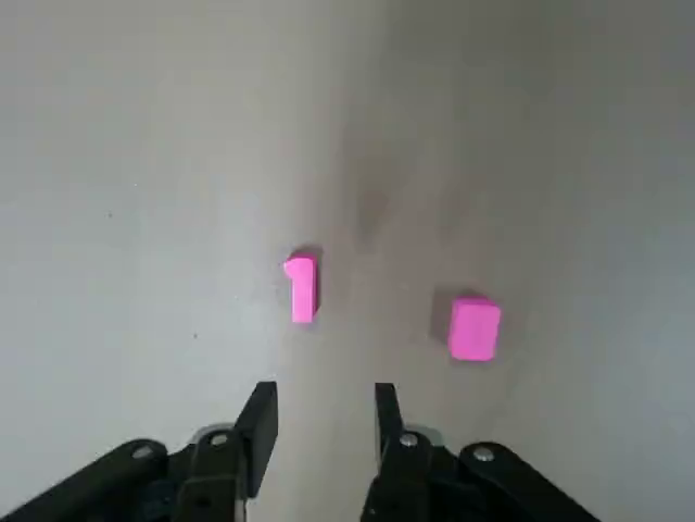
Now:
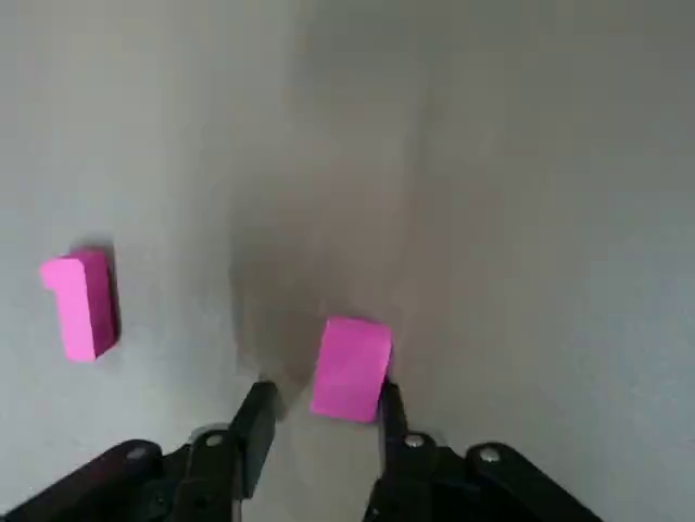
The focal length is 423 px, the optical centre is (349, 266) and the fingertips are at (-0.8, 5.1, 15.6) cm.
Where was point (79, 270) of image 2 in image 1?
[310, 265]
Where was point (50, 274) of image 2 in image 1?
[290, 268]
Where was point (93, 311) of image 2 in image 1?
[312, 291]
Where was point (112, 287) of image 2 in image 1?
[319, 277]
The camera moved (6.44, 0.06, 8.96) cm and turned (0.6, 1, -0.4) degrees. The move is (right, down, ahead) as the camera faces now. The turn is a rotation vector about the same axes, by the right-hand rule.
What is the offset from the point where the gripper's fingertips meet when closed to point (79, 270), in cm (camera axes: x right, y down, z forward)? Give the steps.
In image 1: (310, 265)
Lens distortion: small
Without the rotation = (310, 265) rotated by (-0.6, -1, 0.4) degrees = (303, 269)
Parallax in x = 303 − 79 = 224 px
Pixels from centre = 303 − 349 = -46 px
Depth = (focal length × move right − pixels from centre × move ahead) ÷ parallax = (423 × 6.44 − (-46) × 8.96) ÷ 224 = (2724.12 − (-412.16)) ÷ 224 = 3136.28 ÷ 224 = 14.0 cm
Right of the camera = (x − centre x) × depth ÷ focal length = (79 − 349) × 14.0 ÷ 423 = -8.9 cm
Down from the camera = (y − centre y) × depth ÷ focal length = (270 − 266) × 14.0 ÷ 423 = 0.1 cm
From the fingertips = (right, down, depth) − fingertips = (-8.9, 0.1, 14.0) − (-0.8, 5.1, 15.6) = (-8.1, -5.0, -1.6) cm
Would closing now pinch that exact spot? no
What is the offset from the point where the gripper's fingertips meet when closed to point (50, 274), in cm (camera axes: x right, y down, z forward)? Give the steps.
In image 1: (290, 268)
Lens distortion: small
Without the rotation = (290, 268) rotated by (-0.6, -1, 0.4) degrees = (282, 272)
Parallax in x = 282 − 50 = 232 px
Pixels from centre = 282 − 349 = -67 px
Depth = (focal length × move right − pixels from centre × move ahead) ÷ parallax = (423 × 6.44 − (-67) × 8.96) ÷ 232 = (2724.12 − (-600.32)) ÷ 232 = 3324.44 ÷ 232 = 14.3 cm
Right of the camera = (x − centre x) × depth ÷ focal length = (50 − 349) × 14.3 ÷ 423 = -10.1 cm
Down from the camera = (y − centre y) × depth ÷ focal length = (274 − 266) × 14.3 ÷ 423 = 0.3 cm
From the fingertips = (right, down, depth) − fingertips = (-10.1, 0.3, 14.3) − (-0.8, 5.1, 15.6) = (-9.3, -4.8, -1.3) cm
Would closing now pinch that exact spot? no
